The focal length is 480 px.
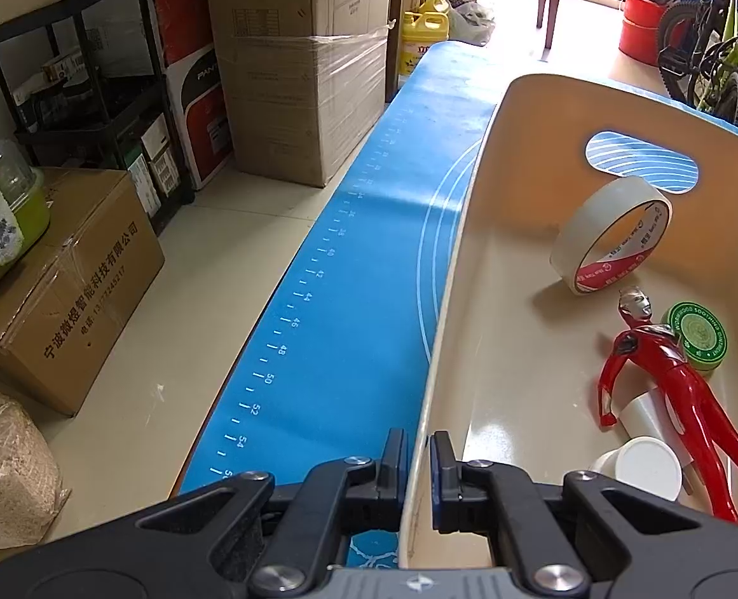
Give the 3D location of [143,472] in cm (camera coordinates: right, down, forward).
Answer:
(-35.9, 26.1, 64.7)

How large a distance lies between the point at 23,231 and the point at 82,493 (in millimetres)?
422

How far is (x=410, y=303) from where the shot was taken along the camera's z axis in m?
0.282

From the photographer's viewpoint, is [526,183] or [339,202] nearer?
[526,183]

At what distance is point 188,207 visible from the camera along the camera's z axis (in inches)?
40.31

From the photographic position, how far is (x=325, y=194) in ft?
3.398

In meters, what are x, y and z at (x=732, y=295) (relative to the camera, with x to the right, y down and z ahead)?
(0.246, -0.007, 0.255)

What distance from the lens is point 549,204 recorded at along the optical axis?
29.6cm

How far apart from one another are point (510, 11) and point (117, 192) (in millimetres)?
1959

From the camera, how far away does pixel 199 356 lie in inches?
30.59

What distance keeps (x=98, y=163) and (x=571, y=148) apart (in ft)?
2.840

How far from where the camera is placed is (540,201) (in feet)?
0.971

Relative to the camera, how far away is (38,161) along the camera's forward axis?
0.826 meters

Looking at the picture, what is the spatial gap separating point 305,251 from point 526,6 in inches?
90.79

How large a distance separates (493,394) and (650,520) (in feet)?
0.564

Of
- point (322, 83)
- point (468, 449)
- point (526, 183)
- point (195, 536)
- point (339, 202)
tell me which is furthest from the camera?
point (322, 83)

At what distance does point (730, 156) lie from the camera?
0.225 metres

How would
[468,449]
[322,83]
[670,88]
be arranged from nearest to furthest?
[468,449] → [322,83] → [670,88]

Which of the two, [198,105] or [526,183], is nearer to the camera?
[526,183]

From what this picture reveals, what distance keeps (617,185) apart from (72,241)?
2.436 ft

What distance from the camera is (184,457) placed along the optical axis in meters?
0.664

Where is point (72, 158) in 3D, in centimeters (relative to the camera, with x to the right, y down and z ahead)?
(-60.7, -28.9, 79.6)

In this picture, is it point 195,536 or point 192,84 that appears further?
point 192,84
